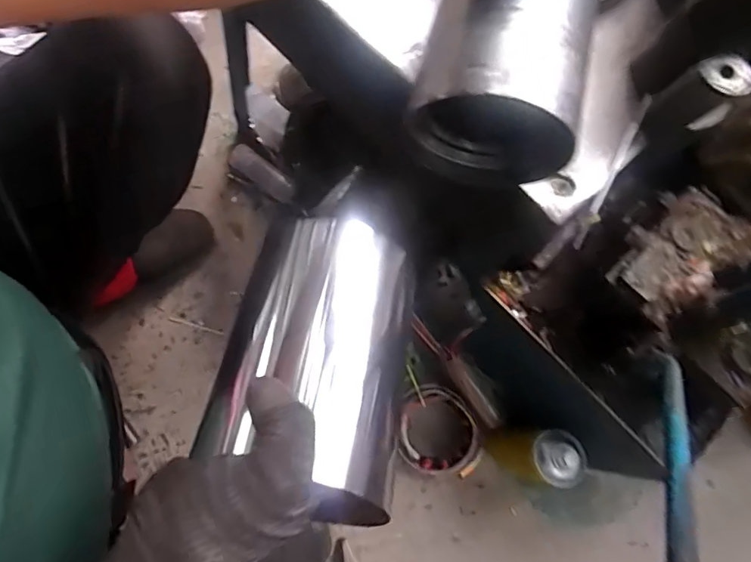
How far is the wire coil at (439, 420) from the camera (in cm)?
74.2
